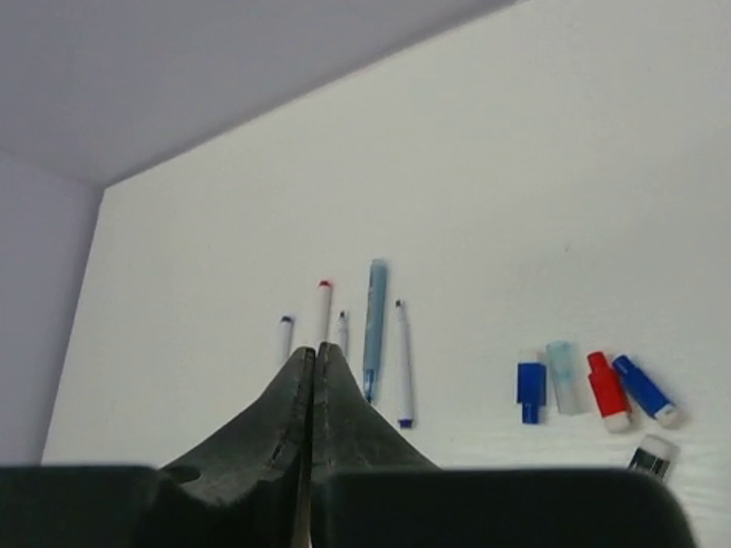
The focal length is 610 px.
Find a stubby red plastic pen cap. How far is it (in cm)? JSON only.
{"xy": [612, 403], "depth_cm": 29.9}
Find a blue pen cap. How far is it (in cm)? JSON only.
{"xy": [648, 395], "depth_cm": 28.8}
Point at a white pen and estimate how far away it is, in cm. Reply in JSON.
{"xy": [407, 416], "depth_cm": 38.6}
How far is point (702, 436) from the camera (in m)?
0.278
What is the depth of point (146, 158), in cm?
74.5
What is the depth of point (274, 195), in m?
0.565
